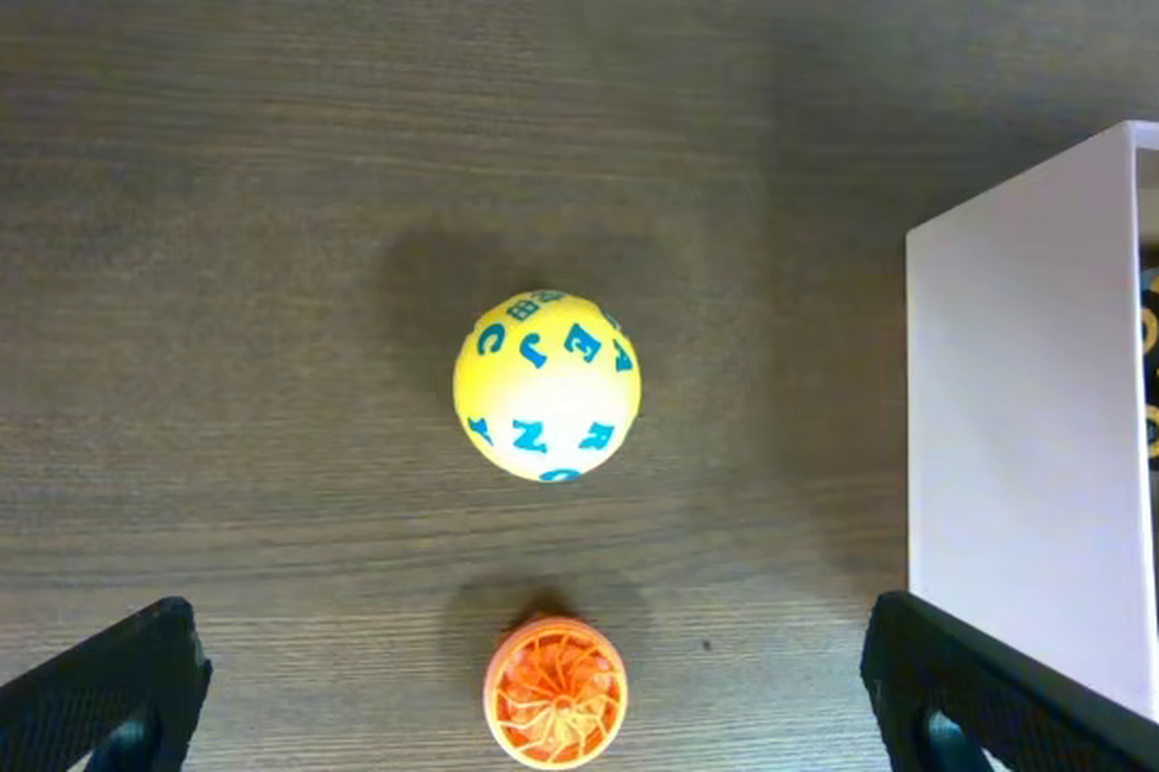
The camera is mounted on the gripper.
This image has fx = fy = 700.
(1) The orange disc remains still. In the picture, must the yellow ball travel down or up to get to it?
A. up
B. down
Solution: B. down
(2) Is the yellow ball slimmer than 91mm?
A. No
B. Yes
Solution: B. Yes
